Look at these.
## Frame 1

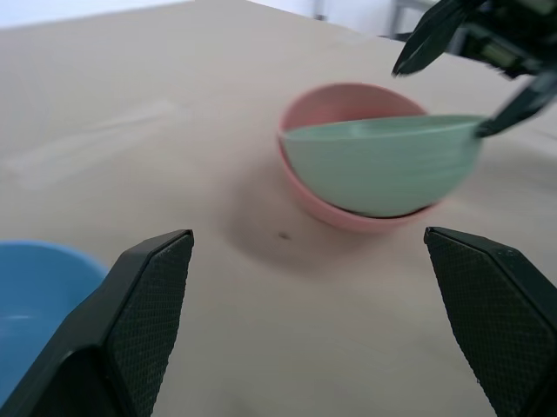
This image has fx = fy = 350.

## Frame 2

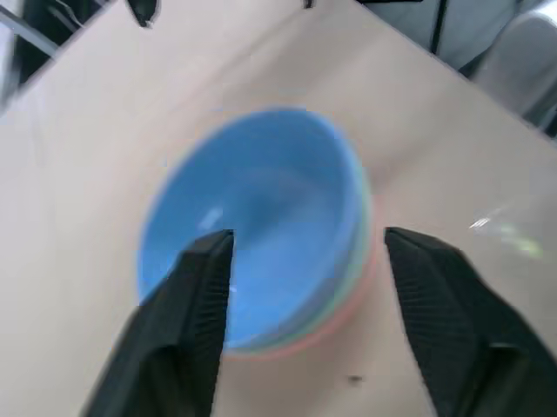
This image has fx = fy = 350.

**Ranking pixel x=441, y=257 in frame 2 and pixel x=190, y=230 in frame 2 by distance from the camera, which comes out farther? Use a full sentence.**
From the camera's viewpoint, the farther of pixel x=441, y=257 in frame 2 and pixel x=190, y=230 in frame 2 is pixel x=190, y=230 in frame 2.

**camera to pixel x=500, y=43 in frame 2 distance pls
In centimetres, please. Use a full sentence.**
In camera coordinates, pixel x=500, y=43 in frame 2 has a depth of 37.2 cm.

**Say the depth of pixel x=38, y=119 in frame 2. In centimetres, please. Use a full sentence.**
The z-distance from the camera to pixel x=38, y=119 in frame 2 is 52.8 cm.

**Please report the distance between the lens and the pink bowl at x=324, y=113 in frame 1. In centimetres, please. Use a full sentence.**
Looking through the camera, the pink bowl at x=324, y=113 in frame 1 is about 30.7 cm away.

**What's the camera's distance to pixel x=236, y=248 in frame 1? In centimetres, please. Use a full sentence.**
Pixel x=236, y=248 in frame 1 has a depth from the camera of 24.5 cm.

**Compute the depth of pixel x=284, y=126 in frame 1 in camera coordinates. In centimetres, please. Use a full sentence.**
Pixel x=284, y=126 in frame 1 sits 26.6 cm from the camera.

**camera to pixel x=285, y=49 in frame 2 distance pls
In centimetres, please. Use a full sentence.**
The z-distance from the camera to pixel x=285, y=49 in frame 2 is 32.8 cm.

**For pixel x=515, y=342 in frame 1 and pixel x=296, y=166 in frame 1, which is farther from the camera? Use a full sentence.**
When pixel x=515, y=342 in frame 1 and pixel x=296, y=166 in frame 1 are compared by camera distance, the farther is pixel x=296, y=166 in frame 1.

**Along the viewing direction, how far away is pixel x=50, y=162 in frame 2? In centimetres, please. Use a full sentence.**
Seen from the camera, pixel x=50, y=162 in frame 2 lies at a depth of 46.4 cm.

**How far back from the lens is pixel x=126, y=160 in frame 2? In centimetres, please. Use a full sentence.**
Pixel x=126, y=160 in frame 2 is at a depth of 38.8 cm.

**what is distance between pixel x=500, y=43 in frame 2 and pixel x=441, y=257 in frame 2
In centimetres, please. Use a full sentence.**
In the real scene, pixel x=500, y=43 in frame 2 and pixel x=441, y=257 in frame 2 are separated by 41.2 cm, point to point.

